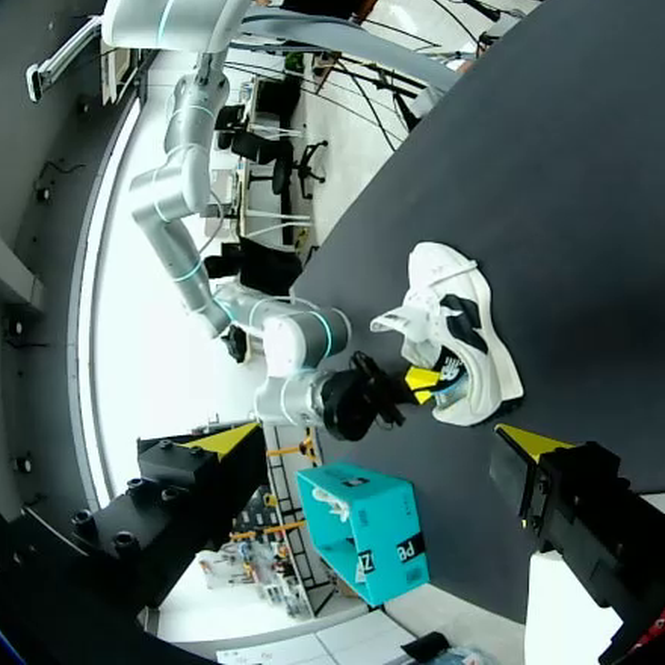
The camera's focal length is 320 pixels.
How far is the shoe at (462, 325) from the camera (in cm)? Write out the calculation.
Actual span ≈ 13.6 cm
Endpoints: (412, 362), (490, 305)
Span in the image = √((490 - 412)² + (362 - 305)²) = 97 px
Depth = focal length · actual span / span in the image = 320 · 13.6 / 97 = 44.9 cm
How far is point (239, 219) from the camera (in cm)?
306.6
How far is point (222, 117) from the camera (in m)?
3.556
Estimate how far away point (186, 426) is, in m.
2.694
